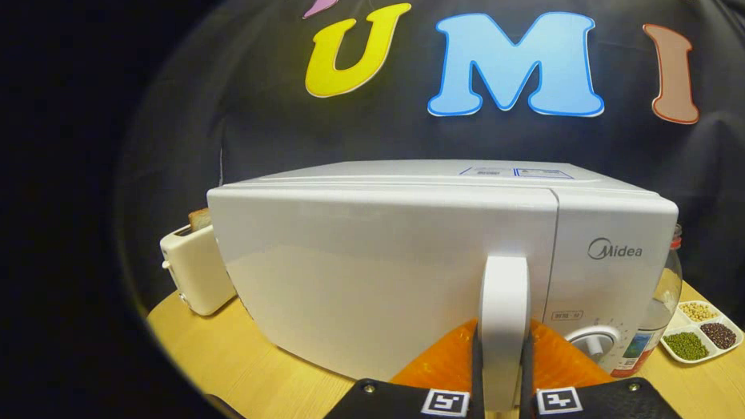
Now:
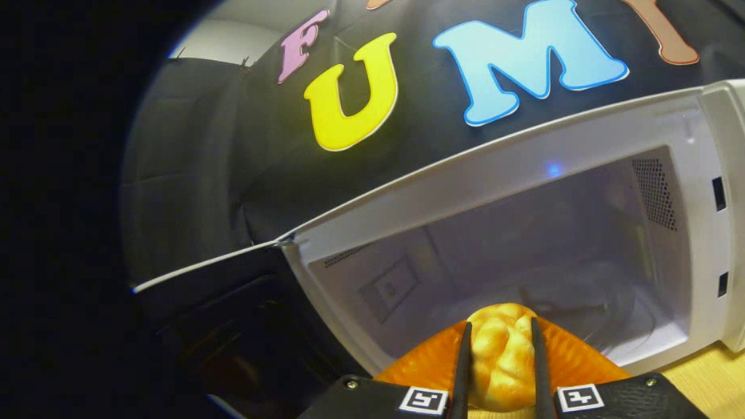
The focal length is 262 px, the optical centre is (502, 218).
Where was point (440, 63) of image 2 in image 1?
[433, 46]
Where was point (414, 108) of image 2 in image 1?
[393, 80]
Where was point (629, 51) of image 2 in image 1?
[618, 90]
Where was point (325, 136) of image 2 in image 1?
[311, 80]
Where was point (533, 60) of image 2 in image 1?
[514, 70]
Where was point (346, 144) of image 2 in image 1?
[325, 94]
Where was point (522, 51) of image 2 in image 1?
[509, 58]
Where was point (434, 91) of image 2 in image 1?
[415, 70]
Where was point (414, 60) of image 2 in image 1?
[414, 35]
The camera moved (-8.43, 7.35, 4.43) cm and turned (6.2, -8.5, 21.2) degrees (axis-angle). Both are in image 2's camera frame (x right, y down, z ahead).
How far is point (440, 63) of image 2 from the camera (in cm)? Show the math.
Match in image 1: (433, 46)
Lens distortion: too large to triangulate
Estimated depth ≈ 45.5 cm
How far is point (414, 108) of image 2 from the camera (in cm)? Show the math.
Match in image 1: (393, 80)
Lens distortion: too large to triangulate
Estimated depth ≈ 48.4 cm
